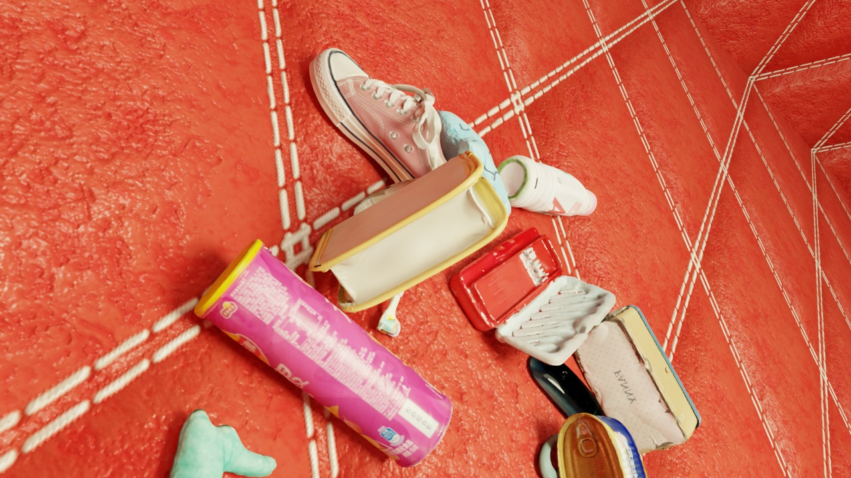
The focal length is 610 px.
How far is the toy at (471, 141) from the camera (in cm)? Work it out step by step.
Edges: (438, 111), (509, 214)
Real size ≈ 15.1 cm
Size in pixels = √((509 − 438)² + (214 − 111)²) = 125 px
Distance from the camera = focal length × real size / size in pixels = 610 × 15.1 / 125 = 73.7 cm
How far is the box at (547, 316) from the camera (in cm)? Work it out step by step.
Edges: (471, 261), (574, 351)
Real size ≈ 16.2 cm
Size in pixels = √((574 − 471)² + (351 − 261)²) = 137 px
Distance from the camera = focal length × real size / size in pixels = 610 × 16.2 / 137 = 72.1 cm
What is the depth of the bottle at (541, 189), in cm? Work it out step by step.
Edges: (500, 176), (596, 200)
Real size ≈ 14.0 cm
Size in pixels = √((596 − 500)² + (200 − 176)²) = 99 px
Distance from the camera = focal length × real size / size in pixels = 610 × 14.0 / 99 = 86.3 cm
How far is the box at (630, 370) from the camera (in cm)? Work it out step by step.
Edges: (608, 314), (682, 443)
Real size ≈ 18.3 cm
Size in pixels = √((682 − 608)² + (443 − 314)²) = 149 px
Distance from the camera = focal length × real size / size in pixels = 610 × 18.3 / 149 = 74.9 cm
